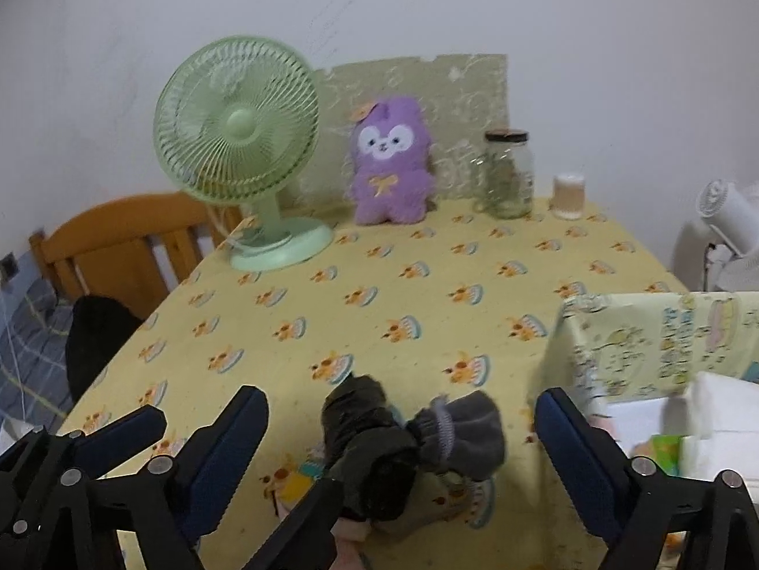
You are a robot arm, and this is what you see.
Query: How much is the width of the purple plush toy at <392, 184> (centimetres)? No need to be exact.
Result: I'd estimate 12 centimetres.
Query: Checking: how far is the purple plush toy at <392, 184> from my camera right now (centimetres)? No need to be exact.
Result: 54 centimetres from the camera.
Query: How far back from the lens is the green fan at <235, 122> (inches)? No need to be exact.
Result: Estimated at 13 inches.
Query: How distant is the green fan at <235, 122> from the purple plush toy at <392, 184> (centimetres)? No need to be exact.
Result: Roughly 27 centimetres.
